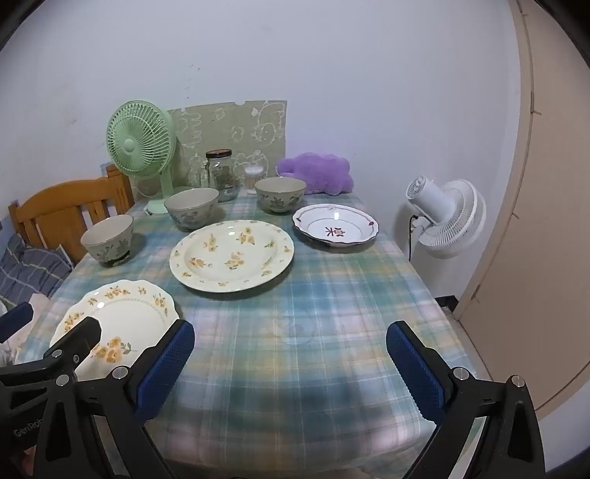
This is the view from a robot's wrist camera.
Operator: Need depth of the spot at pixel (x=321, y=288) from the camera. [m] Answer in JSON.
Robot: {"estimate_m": 0.345}
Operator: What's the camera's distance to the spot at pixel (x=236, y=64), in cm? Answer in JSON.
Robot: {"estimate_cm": 54.3}
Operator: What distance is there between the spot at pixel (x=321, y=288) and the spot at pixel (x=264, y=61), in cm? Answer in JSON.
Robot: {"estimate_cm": 64.7}
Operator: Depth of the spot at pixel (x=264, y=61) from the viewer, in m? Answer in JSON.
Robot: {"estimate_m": 0.549}
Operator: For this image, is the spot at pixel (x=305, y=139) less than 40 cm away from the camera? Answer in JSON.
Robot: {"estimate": false}
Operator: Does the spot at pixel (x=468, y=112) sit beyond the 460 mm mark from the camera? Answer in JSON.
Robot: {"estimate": true}
